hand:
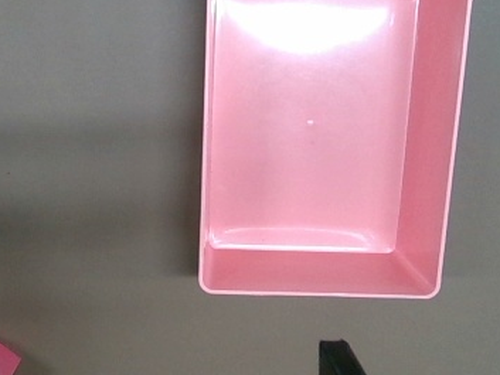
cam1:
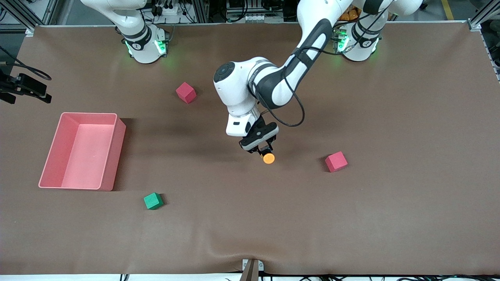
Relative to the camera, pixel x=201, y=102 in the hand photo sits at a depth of 60 cm.
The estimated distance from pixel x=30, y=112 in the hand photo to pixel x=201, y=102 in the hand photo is 19 cm.
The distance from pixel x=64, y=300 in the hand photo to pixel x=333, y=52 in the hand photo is 43 cm.
